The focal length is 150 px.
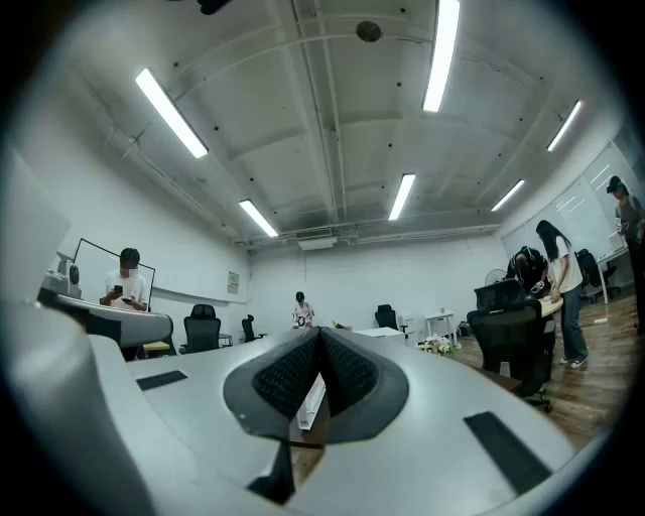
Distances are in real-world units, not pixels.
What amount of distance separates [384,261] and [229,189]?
164.07 inches

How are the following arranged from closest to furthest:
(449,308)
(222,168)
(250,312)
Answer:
1. (222,168)
2. (449,308)
3. (250,312)

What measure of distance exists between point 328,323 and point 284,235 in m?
2.665

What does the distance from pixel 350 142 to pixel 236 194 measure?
7.431 ft

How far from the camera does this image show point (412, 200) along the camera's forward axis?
12.298 feet

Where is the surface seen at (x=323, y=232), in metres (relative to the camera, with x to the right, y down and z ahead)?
(0.002, -0.580, 3.848)

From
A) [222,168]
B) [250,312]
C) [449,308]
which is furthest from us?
[250,312]

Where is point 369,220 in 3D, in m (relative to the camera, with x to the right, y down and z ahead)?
(1.071, -0.805, 3.393)

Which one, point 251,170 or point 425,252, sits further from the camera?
point 425,252

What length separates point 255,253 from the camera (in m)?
4.939

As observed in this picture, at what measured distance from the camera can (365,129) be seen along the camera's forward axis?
2.047 meters

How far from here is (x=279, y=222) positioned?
4100mm

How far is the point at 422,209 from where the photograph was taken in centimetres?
412.9

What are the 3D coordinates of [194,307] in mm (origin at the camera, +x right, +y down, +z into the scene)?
(-1841, 756, 1736)

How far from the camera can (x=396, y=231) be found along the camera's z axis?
13.795 ft

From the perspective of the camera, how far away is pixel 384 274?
3986mm

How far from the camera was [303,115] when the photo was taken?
65.09 inches

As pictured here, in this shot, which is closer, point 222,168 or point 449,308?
point 222,168

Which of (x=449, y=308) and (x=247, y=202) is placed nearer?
(x=247, y=202)

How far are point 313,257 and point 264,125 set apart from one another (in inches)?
136.71

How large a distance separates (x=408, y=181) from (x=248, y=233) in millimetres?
4082

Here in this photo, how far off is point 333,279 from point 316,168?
111.94 inches

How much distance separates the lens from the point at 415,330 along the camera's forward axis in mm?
3327
